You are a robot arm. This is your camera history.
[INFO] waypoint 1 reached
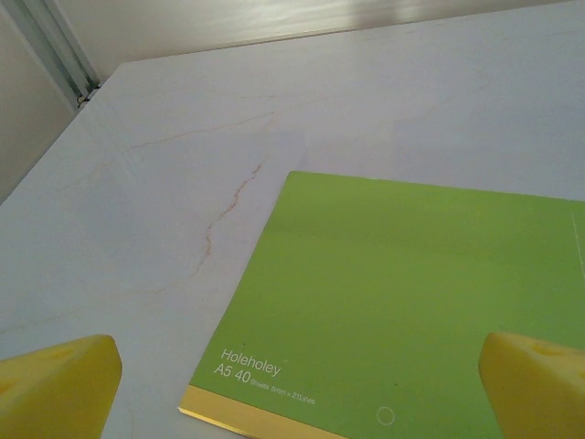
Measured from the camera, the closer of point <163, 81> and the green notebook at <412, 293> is the green notebook at <412, 293>.
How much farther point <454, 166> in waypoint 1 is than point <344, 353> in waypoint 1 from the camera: 72 mm.
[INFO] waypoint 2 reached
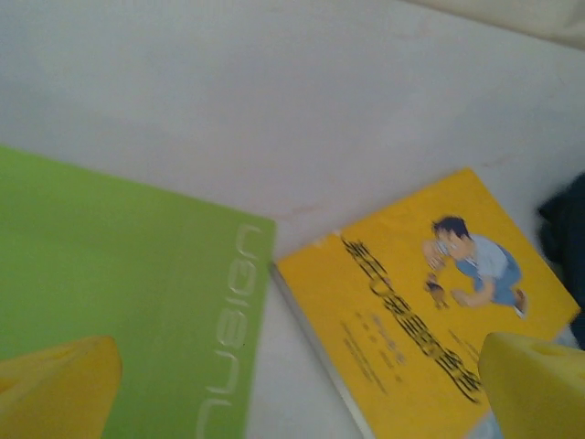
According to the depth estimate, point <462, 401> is 216 mm from the camera.
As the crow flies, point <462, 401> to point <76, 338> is 220 mm.
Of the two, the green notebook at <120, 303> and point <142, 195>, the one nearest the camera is the green notebook at <120, 303>.
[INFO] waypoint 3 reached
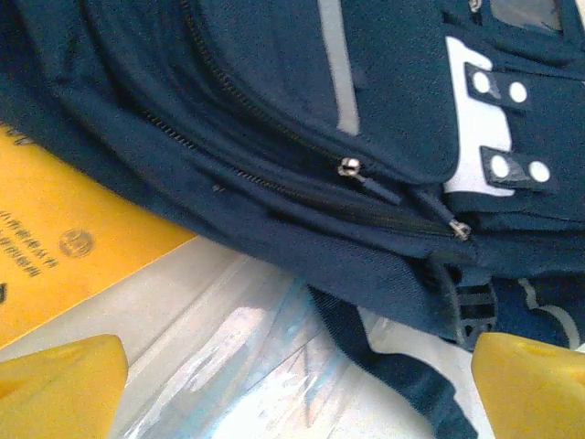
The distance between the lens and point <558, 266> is 202 mm.
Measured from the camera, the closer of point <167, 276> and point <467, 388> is point <167, 276>.
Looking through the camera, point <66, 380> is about 72 mm away.
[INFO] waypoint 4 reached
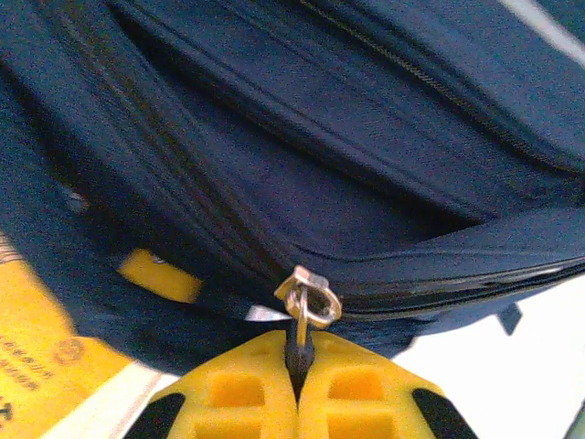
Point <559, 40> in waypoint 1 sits 320 mm from the camera.
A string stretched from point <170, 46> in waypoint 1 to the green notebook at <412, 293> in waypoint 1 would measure 417 mm.
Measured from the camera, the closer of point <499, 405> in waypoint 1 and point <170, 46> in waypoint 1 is point <499, 405> in waypoint 1.
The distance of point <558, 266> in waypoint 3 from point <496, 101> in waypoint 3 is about 102 mm.
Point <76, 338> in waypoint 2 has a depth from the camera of 176 mm.
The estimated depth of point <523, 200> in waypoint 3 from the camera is 204 mm.
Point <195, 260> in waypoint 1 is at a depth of 217 mm.
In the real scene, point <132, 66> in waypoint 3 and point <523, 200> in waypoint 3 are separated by 207 mm, point to point.
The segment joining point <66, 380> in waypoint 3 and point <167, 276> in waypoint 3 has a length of 72 mm.
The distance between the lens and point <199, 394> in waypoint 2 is 185 mm.
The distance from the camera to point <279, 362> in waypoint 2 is 205 mm.
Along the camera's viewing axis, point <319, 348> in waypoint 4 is 81 mm out.
